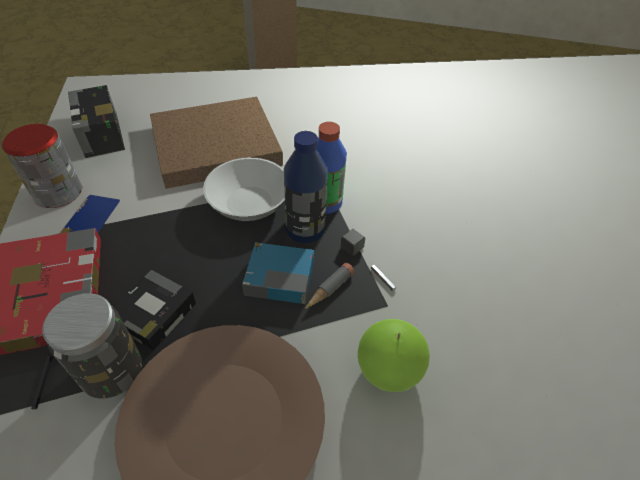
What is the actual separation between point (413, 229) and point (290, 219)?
194 millimetres

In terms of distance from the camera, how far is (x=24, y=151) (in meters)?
0.651

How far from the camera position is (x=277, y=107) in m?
0.933

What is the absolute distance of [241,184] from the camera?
2.523ft

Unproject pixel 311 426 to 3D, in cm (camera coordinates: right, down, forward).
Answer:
(-0.9, 20.2, 50.9)

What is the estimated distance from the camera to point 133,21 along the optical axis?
316.1 centimetres

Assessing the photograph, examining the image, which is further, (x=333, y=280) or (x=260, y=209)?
(x=260, y=209)

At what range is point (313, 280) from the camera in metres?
0.655

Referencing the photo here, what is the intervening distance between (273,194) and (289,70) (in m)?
0.404

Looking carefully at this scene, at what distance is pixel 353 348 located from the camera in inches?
23.16

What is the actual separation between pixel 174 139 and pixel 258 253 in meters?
0.296

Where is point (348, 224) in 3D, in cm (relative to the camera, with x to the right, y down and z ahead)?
(4.4, -2.4, 72.8)

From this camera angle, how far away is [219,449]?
50.0 centimetres

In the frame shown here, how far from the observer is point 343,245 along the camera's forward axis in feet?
2.252

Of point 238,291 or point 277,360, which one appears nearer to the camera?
point 277,360

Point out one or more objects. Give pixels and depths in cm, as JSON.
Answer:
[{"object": "bottle", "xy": [305, 190], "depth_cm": 62.0}, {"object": "can", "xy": [42, 165], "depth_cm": 67.2}]

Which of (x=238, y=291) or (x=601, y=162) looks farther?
(x=601, y=162)

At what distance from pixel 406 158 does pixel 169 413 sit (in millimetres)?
564
